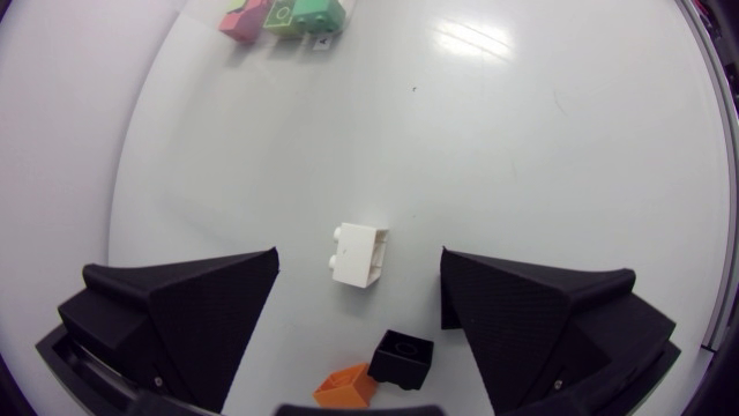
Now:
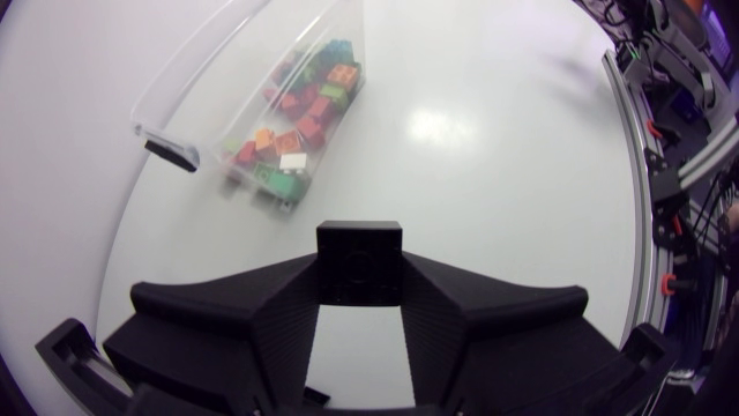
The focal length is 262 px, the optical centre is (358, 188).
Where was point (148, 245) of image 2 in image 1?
[145, 171]
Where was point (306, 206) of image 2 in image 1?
[353, 36]
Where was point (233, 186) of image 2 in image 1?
[245, 50]
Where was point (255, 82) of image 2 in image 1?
out of view
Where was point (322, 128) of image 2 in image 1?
out of view
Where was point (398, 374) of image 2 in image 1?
hidden
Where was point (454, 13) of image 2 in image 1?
out of view
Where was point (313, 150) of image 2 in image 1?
out of view
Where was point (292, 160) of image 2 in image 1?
out of view
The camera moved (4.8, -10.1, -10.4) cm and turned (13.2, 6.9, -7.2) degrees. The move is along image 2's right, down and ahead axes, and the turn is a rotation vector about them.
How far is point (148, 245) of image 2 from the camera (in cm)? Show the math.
Same point in image 1: (145, 171)
Lens distortion: too large to triangulate
Estimated depth ≈ 33.5 cm
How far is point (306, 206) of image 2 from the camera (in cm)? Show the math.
Same point in image 1: (353, 36)
Lens distortion: too large to triangulate
Estimated depth ≈ 31.5 cm
